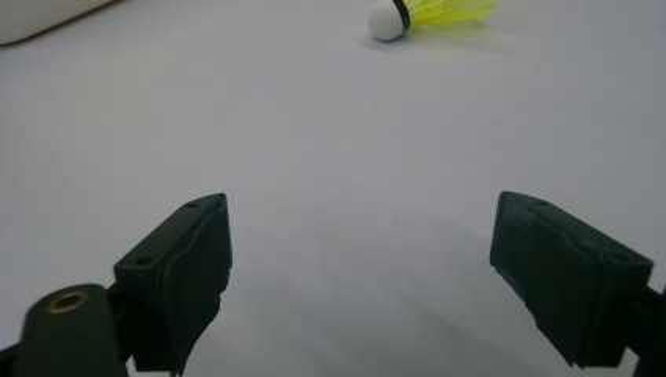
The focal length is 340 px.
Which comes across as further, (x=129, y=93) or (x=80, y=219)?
(x=129, y=93)

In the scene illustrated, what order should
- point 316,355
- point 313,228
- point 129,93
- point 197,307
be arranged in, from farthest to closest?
1. point 129,93
2. point 313,228
3. point 316,355
4. point 197,307

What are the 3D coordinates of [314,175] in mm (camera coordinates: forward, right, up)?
(168, -9, 6)

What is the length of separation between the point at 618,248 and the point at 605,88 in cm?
17.8

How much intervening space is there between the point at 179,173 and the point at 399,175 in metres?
0.11

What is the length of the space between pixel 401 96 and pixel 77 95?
218mm

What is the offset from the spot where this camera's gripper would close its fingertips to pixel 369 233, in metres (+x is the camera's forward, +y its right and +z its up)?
(0.032, 0.007, -0.012)

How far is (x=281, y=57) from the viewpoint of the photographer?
0.24 metres

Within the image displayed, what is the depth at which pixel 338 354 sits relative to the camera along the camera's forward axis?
0.11 m

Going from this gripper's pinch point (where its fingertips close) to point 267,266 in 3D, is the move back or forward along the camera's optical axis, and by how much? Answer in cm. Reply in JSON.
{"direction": "forward", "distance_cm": 2.6}

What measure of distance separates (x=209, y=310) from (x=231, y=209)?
0.08 m

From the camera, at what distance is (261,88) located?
22.0 cm

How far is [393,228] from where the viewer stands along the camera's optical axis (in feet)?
0.48

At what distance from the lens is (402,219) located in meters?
0.15

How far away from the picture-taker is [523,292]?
0.272ft

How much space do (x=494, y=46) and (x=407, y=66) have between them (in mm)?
64

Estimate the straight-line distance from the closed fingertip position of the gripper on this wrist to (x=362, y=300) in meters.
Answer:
0.04

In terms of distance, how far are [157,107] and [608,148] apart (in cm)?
25.2

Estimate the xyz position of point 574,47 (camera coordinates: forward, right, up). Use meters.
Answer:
(0.223, 0.159, 0.093)

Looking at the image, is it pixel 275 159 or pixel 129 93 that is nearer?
pixel 275 159

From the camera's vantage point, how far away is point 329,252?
5.51 inches

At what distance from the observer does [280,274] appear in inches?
5.33

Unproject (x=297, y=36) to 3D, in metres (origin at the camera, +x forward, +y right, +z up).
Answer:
(0.262, -0.027, 0.116)

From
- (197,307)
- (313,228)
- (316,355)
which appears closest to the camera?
(197,307)

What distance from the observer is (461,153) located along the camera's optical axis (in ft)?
0.56

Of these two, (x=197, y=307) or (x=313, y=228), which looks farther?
(x=313, y=228)

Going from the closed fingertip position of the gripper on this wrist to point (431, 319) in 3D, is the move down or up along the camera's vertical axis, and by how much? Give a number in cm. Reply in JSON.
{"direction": "down", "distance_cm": 4.0}
